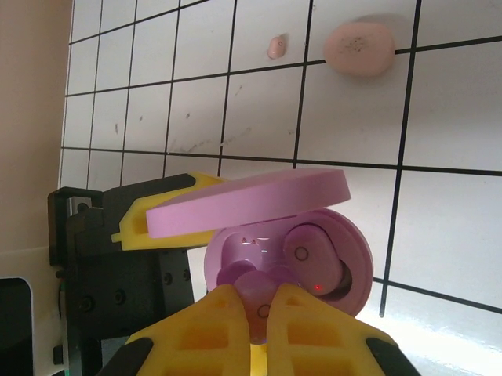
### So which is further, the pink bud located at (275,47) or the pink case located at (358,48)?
the pink bud

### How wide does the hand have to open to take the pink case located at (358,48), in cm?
5.9 cm

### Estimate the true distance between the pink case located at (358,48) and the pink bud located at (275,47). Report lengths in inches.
3.8 in

